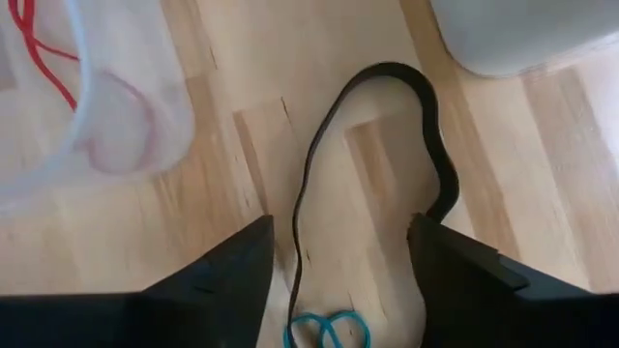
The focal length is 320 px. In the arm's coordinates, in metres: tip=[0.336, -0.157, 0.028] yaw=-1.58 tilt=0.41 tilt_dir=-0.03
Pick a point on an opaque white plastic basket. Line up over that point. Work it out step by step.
Opaque white plastic basket: pixel (123, 138)
Where the gripper would land: (338, 220)
Error right in the image: about -0.098 m
Error up in the image: about 0.037 m
Image right, in the arm's axes = (cos(yaw), sin(yaw)) = (cos(-1.58), sin(-1.58)) = (-0.009, -1.000)
Image up, in the arm's axes = (-sin(yaw), cos(yaw)) = (1.000, -0.009)
Move = error right * image right + error up * image up = -0.098 * (-0.009, -1.000) + 0.037 * (1.000, -0.009) = (0.038, 0.098) m
New position = tip + move = (0.336, -0.157) + (0.038, 0.098) = (0.374, -0.059) m
Distance to move = sqrt(0.038^2 + 0.098^2) = 0.105 m
Lined up before the move (within 0.02 m)? 0.105 >= 0.02, so no
